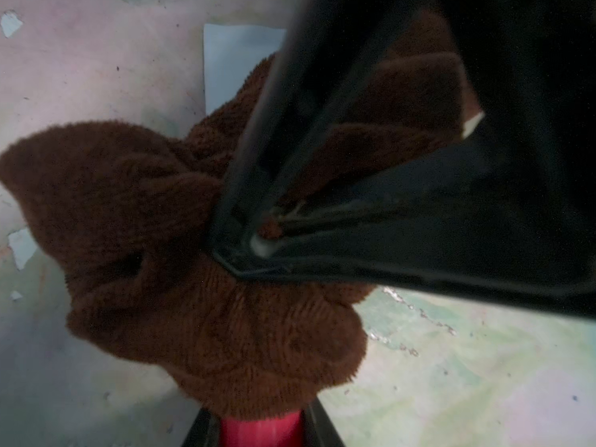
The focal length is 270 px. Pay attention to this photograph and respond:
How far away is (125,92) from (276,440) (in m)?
0.132

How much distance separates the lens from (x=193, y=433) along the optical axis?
0.219 ft

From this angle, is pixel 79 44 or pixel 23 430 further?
pixel 79 44

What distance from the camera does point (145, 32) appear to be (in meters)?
0.115

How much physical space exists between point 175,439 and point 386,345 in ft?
0.272

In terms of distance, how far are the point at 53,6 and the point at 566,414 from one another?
0.266 m

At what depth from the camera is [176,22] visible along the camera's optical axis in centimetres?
11.9

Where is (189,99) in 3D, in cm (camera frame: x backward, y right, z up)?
(-11.2, -4.7, 4.9)

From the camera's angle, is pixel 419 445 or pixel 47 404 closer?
pixel 47 404

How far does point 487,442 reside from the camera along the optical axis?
0.352 feet

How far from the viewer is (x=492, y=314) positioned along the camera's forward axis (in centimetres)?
11.9

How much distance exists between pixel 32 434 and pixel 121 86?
12.6 cm

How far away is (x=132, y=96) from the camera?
108mm

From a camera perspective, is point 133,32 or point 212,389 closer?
point 212,389

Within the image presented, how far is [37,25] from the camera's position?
4.18 inches

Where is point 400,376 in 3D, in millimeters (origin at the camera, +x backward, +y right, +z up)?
(-105, 38, -55)

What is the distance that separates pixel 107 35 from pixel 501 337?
8.01 inches

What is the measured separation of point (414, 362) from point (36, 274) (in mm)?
146

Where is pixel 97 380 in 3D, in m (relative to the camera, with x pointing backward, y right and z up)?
(-0.081, -0.070, -0.051)

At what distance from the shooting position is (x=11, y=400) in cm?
7.4

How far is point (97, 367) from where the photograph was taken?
8.2cm
